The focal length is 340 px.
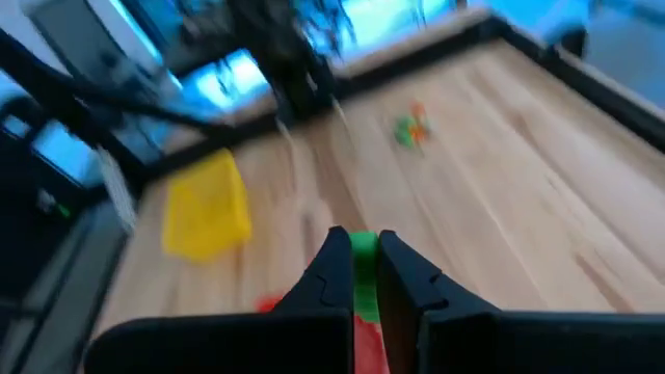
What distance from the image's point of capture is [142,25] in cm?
312.8

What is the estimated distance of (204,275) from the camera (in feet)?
1.494

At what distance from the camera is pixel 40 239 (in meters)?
2.115

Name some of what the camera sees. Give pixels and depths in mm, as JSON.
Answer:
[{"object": "tiny green trinket", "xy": [363, 247], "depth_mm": 93}]

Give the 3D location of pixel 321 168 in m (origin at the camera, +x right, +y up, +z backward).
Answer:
(-0.027, 0.027, -0.520)

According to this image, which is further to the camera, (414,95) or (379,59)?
(379,59)

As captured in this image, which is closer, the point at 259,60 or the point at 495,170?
the point at 495,170

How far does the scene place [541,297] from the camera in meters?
0.297

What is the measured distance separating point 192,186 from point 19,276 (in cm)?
224.7

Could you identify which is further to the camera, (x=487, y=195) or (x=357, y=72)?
(x=357, y=72)

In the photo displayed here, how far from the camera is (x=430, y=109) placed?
52.4 cm

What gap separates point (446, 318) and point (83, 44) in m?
2.703

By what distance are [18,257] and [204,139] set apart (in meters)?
2.168

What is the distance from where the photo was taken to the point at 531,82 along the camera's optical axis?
485 mm

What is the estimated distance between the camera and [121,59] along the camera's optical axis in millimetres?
2105

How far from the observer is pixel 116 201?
0.599 metres

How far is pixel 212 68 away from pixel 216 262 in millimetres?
688

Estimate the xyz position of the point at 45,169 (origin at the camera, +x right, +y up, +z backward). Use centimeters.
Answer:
(-191.2, 10.8, -215.9)
